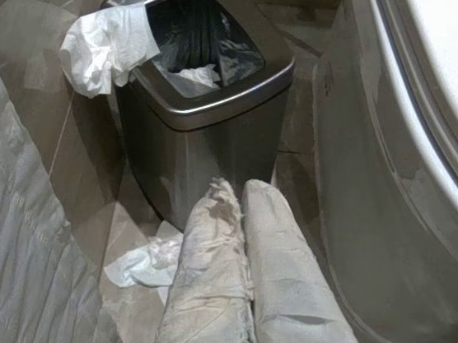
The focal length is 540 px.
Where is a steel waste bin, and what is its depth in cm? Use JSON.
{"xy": [198, 105], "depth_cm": 58.6}
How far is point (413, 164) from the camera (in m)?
0.405
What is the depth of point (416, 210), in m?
0.418
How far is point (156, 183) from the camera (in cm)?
75.2
